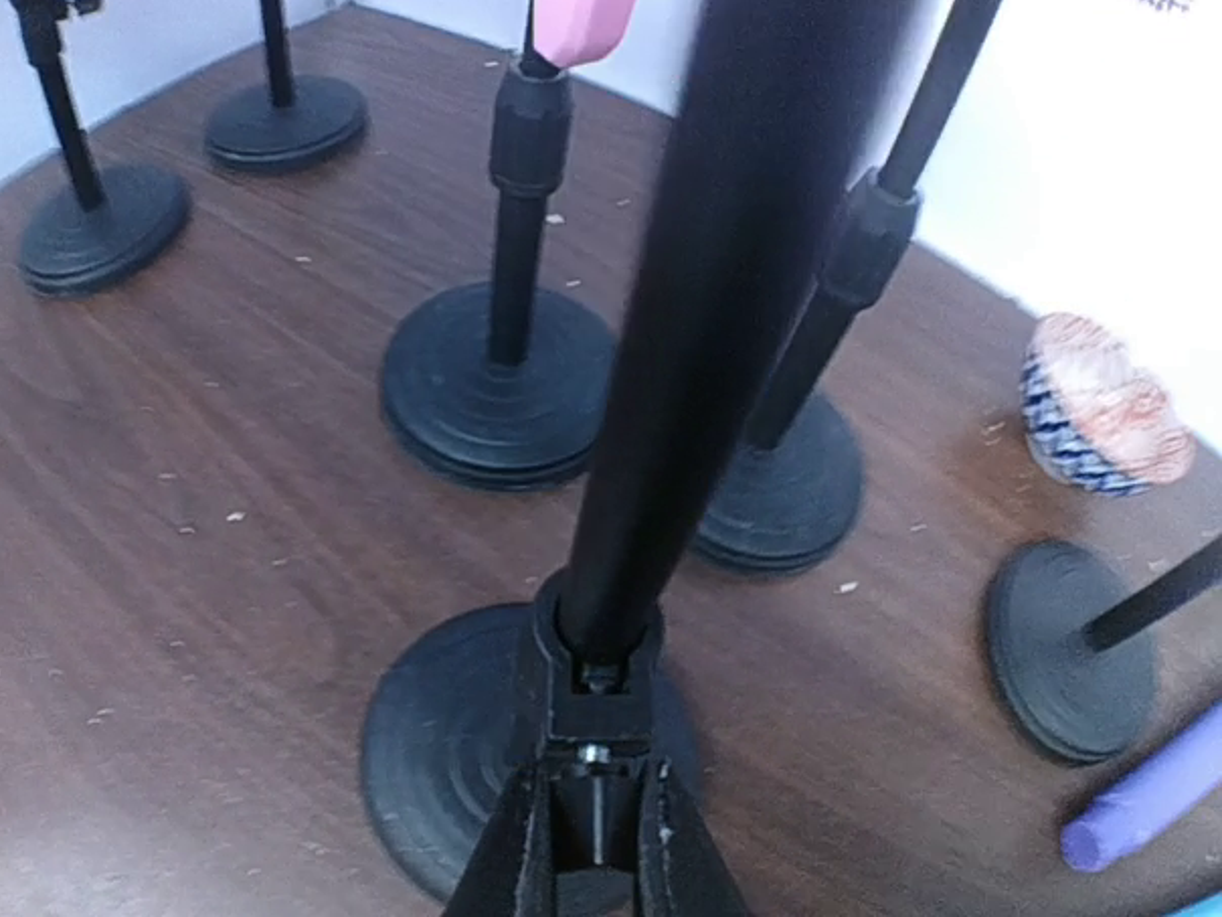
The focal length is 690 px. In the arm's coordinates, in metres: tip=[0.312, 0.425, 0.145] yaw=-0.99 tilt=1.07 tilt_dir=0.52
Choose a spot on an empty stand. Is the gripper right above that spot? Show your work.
Empty stand: pixel (433, 756)
Where the gripper would land: (550, 840)
Offset right in the picture ≈ -0.038 m
Offset up in the picture ≈ 0.025 m
Picture right, in the arm's axes = (cos(yaw), sin(yaw)) = (cos(-0.99), sin(-0.99)) = (0.549, -0.836)
Picture up, in the arm's axes = (-sin(yaw), cos(yaw)) = (0.836, 0.549)
Move = offset right × picture right + offset up × picture up = -0.038 × (0.549, -0.836) + 0.025 × (0.836, 0.549) = (0.000, 0.045) m
Target = tip + move = (0.312, 0.425) + (0.000, 0.045) = (0.312, 0.470) m
Distance to move = √(0.000² + 0.045²) = 0.045 m
Lined up (within 0.02 m)? 0.045 ≥ 0.02, so no
